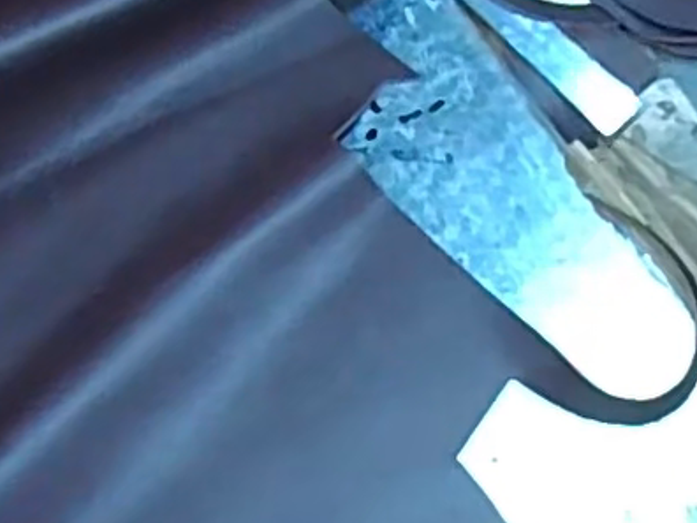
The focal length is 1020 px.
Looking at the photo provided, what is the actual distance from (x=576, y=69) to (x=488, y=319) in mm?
158

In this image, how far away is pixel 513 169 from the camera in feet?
1.87

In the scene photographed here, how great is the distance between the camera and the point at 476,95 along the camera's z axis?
1.938 ft

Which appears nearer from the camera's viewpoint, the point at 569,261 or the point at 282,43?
the point at 569,261

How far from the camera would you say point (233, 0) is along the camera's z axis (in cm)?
62.2

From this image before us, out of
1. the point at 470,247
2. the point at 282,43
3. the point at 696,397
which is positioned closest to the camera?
the point at 696,397

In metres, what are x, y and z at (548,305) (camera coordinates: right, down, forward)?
(0.106, 0.023, 0.536)

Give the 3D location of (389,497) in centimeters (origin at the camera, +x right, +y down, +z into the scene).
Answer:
(2.2, 12.1, 52.7)

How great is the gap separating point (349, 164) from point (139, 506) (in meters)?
0.22

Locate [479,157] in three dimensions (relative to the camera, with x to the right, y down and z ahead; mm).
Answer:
(74, -59, 578)

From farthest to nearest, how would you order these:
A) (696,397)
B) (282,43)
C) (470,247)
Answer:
1. (282,43)
2. (470,247)
3. (696,397)

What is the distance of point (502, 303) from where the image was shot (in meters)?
0.54

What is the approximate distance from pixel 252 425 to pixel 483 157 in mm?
194

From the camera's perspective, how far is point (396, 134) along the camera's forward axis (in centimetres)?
59.6

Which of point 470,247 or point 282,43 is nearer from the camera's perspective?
point 470,247

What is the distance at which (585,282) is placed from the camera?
1.762ft

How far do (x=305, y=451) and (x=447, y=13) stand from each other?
0.27 meters

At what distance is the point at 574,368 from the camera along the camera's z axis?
513 mm

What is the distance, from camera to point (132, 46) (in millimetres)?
616

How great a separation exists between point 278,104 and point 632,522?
0.31 metres

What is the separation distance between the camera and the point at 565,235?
1.807 ft

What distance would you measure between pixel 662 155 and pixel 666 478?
19.4cm
